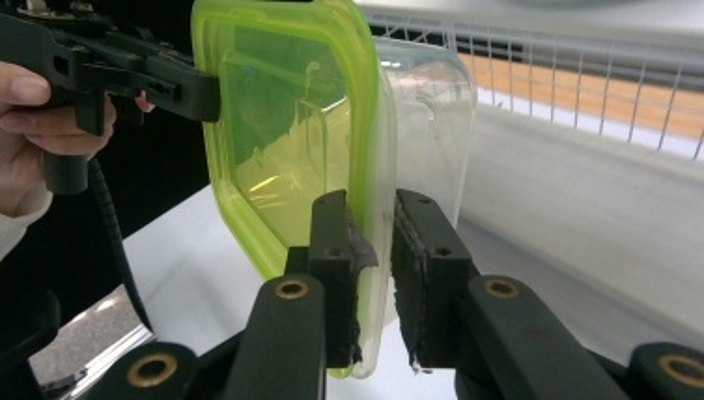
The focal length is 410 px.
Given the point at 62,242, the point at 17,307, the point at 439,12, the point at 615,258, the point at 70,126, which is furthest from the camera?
the point at 62,242

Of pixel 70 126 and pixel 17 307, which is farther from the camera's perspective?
pixel 17 307

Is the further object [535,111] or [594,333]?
[535,111]

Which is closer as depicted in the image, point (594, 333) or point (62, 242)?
point (594, 333)

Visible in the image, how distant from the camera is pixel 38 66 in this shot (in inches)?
7.50

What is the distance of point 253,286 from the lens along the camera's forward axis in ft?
1.360

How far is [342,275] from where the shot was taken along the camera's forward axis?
2.80 inches

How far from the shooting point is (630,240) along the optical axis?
31.7 centimetres

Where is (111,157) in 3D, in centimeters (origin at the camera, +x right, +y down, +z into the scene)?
(-69.4, -12.1, 114.0)

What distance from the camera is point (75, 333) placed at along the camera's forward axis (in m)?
1.424

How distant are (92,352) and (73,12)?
4.832 ft

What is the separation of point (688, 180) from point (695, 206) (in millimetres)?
30

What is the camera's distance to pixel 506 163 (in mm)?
416

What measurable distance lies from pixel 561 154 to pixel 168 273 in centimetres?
44.3

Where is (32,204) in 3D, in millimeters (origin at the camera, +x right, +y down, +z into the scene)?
(-227, 3, 278)

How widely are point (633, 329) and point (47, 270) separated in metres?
1.412

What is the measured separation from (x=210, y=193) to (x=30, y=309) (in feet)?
0.790

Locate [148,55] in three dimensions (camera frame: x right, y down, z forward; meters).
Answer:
(-0.112, -0.080, 0.218)

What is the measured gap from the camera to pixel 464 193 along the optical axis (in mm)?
404

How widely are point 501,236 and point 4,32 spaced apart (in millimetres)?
364

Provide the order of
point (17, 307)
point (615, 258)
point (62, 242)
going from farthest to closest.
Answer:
point (62, 242)
point (17, 307)
point (615, 258)

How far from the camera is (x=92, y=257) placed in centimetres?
122.5

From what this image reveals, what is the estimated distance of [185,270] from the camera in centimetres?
46.3
